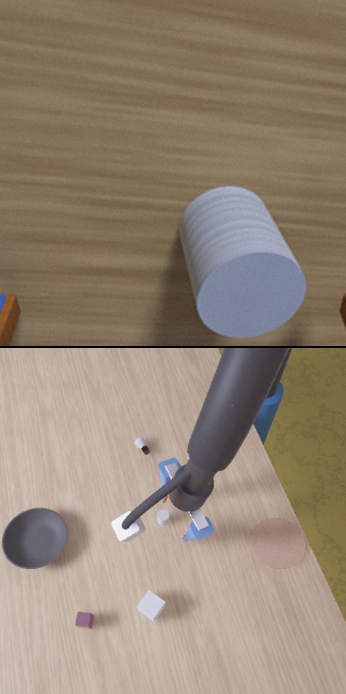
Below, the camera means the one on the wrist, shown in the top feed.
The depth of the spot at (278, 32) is 9.1 centimetres.
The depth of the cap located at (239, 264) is 8.6 centimetres.
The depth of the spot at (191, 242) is 9.8 centimetres.
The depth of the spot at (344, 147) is 10.6 centimetres.
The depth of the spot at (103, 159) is 9.9 centimetres.
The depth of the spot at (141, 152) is 10.0 centimetres.
